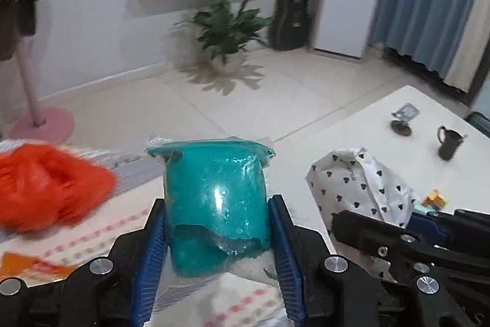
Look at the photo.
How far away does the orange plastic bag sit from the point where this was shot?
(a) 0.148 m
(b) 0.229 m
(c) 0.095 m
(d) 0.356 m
(b) 0.229 m
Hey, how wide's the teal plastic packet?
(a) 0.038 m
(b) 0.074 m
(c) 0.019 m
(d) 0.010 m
(a) 0.038 m
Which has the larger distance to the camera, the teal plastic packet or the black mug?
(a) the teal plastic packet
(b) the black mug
(b) the black mug
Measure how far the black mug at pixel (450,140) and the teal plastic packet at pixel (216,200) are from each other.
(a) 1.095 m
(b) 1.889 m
(a) 1.095 m
